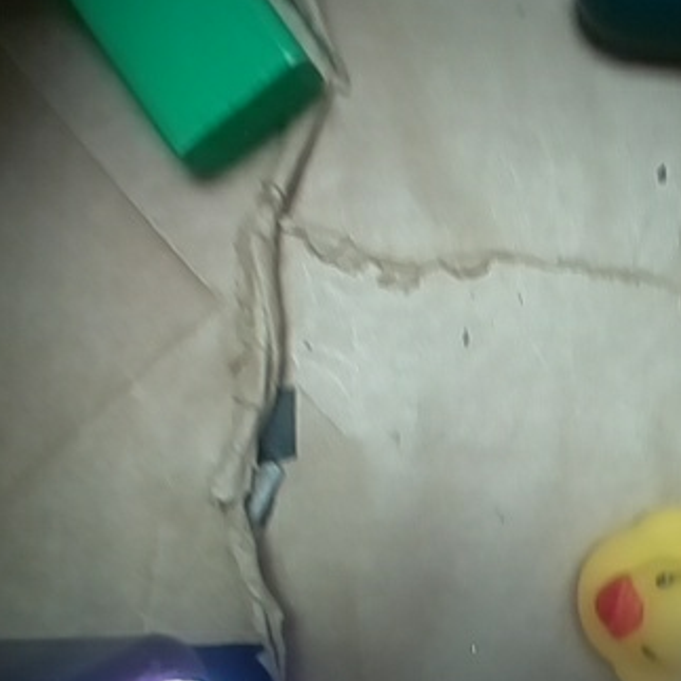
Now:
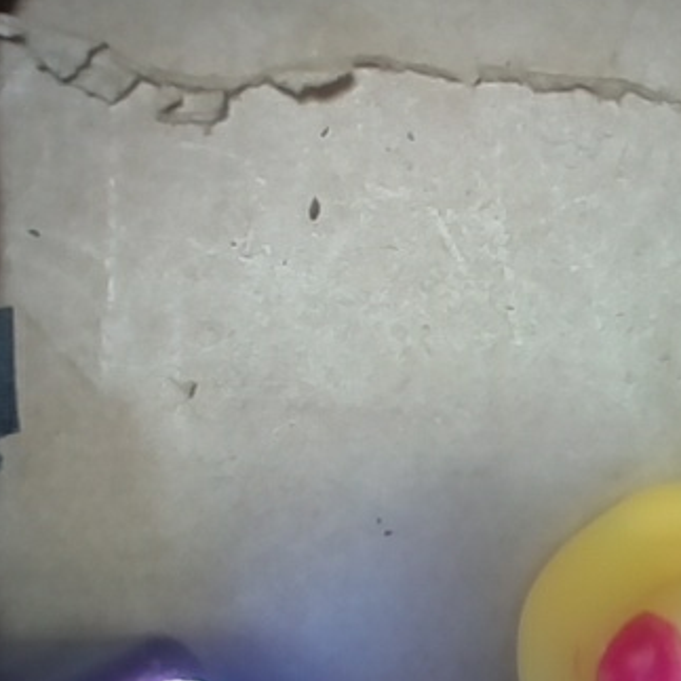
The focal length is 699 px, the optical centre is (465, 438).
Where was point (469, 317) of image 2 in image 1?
[551, 400]
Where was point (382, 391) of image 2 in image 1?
[503, 440]
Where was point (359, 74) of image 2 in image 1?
[492, 263]
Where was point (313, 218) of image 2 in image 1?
[465, 343]
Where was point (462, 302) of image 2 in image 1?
[547, 392]
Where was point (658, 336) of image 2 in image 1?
[654, 414]
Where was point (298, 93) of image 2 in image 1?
[458, 272]
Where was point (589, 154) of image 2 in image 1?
[619, 312]
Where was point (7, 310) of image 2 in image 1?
[292, 389]
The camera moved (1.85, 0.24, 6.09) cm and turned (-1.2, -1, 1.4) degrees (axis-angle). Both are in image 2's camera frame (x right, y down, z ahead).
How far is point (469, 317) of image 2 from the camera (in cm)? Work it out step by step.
In image 1: (551, 400)
Lens distortion: small
Without the rotation = (551, 400) rotated by (1.2, 1, -1.4) degrees = (562, 383)
Shift in x = 562 - 469 = 93 px
Pixels from centre = 562 - 465 = 97 px
Depth = (focal length * move right - pixels from centre * move ahead) / shift = (699 * 1.85 - 97 * 6.09) / 93 = (1293.15 - 590.73) / 93 = 702.42 / 93 = 7.6 cm
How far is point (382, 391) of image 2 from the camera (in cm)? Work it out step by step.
In image 1: (503, 440)
Lens distortion: small
Without the rotation = (503, 440) rotated by (1.2, 1, -1.4) degrees = (515, 424)
Shift in x = 515 - 382 = 133 px
Pixels from centre = 515 - 465 = 50 px
Depth = (focal length * move right - pixels from centre * move ahead) / shift = (699 * 1.85 - 50 * 6.09) / 133 = (1293.15 - 304.5) / 133 = 988.65 / 133 = 7.4 cm
